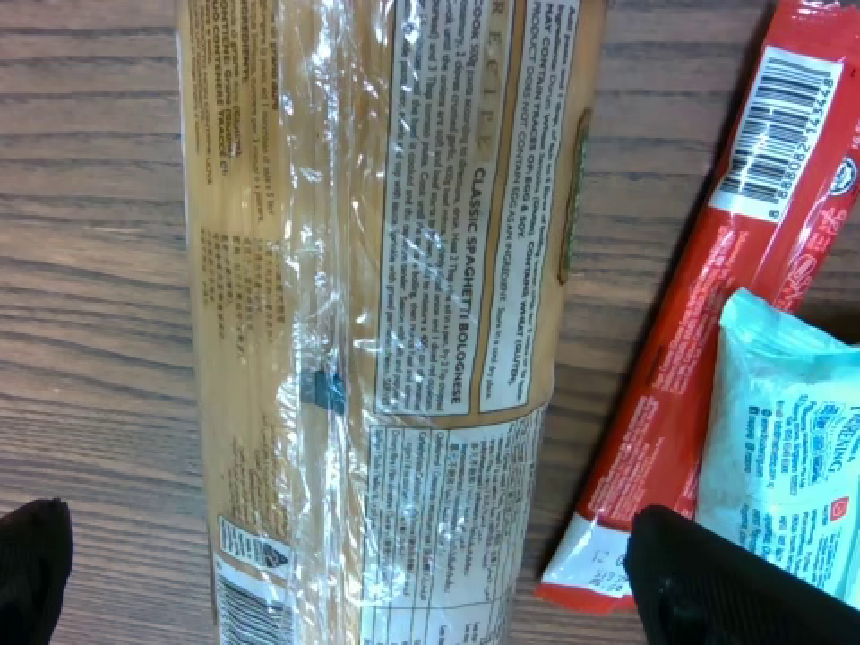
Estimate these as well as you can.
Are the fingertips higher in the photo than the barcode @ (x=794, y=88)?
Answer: no
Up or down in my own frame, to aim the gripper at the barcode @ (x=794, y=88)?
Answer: up
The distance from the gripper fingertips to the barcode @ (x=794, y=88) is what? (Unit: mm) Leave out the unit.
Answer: 121
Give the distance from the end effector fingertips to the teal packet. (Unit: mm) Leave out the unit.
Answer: 103
